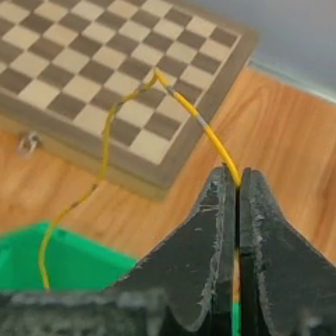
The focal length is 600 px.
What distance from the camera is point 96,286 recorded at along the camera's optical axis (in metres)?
0.477

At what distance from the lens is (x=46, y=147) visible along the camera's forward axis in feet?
1.972

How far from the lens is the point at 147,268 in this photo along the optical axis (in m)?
0.090

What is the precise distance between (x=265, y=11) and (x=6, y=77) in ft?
1.126

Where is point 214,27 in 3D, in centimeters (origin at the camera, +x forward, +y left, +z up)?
(73.8, -5.8, 17.6)

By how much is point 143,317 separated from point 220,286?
4.9cm

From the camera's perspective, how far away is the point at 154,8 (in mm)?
739

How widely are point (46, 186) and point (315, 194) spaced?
27.1cm

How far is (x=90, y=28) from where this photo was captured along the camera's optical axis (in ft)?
2.277

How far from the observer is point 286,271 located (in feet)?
0.281

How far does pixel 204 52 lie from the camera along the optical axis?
70.4 cm

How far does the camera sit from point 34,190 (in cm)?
57.4

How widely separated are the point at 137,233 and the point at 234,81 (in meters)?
0.223

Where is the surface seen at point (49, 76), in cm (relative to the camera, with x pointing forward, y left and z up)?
(63.5, 12.0, 9.6)

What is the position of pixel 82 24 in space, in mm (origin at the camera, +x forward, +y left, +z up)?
(697, 96, 166)

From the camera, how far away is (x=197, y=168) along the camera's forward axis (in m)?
0.616
